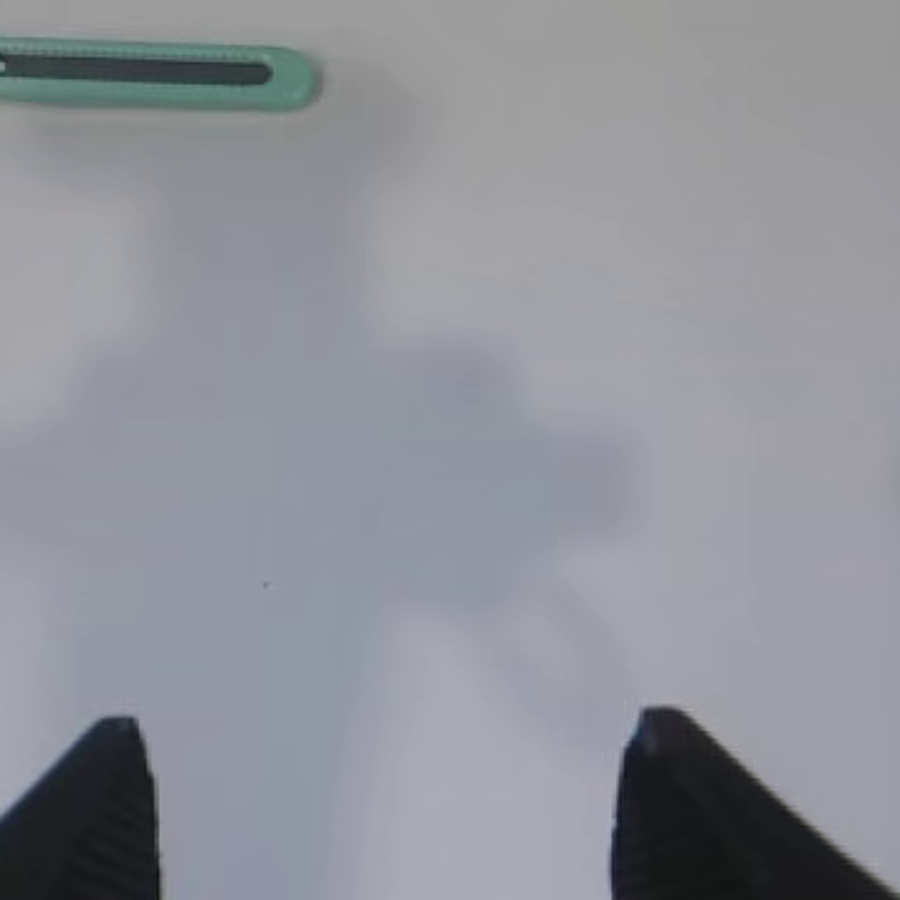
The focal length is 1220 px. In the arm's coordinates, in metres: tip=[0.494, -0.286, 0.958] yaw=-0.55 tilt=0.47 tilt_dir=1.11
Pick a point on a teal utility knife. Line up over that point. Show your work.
Teal utility knife: pixel (80, 73)
Where the gripper would land: (398, 628)
Error right in the picture ≈ -0.079 m
Error up in the picture ≈ 0.140 m
Picture right, in the arm's axes = (cos(yaw), sin(yaw)) = (cos(-0.55), sin(-0.55)) = (0.853, -0.523)
Picture up, in the arm's axes = (-sin(yaw), cos(yaw)) = (0.523, 0.853)
Move = error right × picture right + error up × picture up = -0.079 × (0.853, -0.523) + 0.140 × (0.523, 0.853) = (0.006, 0.161) m
Target = tip + move = (0.494, -0.286) + (0.006, 0.161) = (0.500, -0.125) m
Length of the move = √(0.006² + 0.161²) = 0.161 m
Lined up before moving (within 0.02 m)? 0.161 ≥ 0.02, so no
